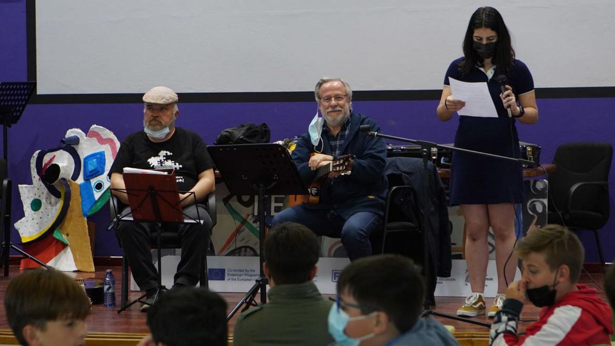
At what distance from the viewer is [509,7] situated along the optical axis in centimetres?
1169

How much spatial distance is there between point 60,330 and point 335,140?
5406 millimetres

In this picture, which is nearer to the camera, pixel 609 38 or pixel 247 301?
pixel 247 301

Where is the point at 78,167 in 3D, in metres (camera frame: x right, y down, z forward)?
(-1.84, -0.05, 12.57)

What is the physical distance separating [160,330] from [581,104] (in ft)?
28.2

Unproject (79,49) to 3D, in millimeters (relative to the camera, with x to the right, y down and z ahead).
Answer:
(-1875, -1014, 12883)

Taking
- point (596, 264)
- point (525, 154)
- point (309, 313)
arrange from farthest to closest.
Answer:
point (596, 264)
point (525, 154)
point (309, 313)

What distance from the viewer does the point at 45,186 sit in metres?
12.5

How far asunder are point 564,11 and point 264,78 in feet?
7.96

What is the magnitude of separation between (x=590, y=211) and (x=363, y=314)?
24.2 ft

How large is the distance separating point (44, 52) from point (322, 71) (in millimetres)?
2415

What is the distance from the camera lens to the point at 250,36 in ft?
40.9

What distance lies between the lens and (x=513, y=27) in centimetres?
1169

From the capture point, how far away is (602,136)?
11727 millimetres

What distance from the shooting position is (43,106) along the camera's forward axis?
1307cm

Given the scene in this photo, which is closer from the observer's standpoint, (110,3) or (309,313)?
(309,313)

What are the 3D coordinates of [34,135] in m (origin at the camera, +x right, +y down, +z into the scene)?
(-2.29, -0.32, 13.14)

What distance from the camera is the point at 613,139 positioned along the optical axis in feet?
38.4

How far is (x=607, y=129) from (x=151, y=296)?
4230 millimetres

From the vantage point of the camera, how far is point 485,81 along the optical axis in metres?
8.18

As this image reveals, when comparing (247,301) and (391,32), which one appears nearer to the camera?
(247,301)

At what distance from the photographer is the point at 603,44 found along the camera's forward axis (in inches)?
455

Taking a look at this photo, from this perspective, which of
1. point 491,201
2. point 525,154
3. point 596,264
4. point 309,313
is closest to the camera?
point 309,313
